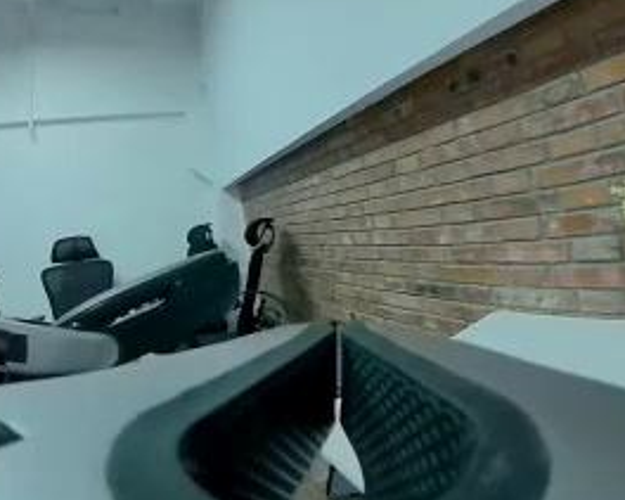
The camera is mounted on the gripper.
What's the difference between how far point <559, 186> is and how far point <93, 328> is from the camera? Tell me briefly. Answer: Around 16.2 inches deeper.
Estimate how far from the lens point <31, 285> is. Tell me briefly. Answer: The camera is 91.5 inches from point <31, 285>.
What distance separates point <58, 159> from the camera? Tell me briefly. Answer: It's roughly 92.4 inches from the lens.
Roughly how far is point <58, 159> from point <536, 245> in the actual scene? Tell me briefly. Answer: ~116.2 inches
